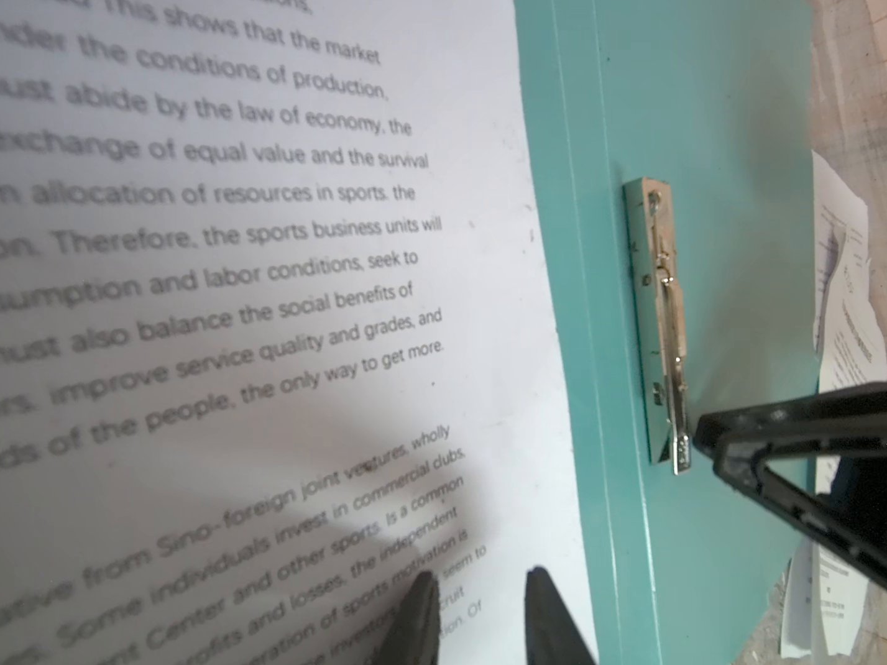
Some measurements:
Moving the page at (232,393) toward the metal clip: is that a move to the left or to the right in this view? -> right
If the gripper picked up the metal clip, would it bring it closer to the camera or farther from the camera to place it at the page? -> closer
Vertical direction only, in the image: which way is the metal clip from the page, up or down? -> up
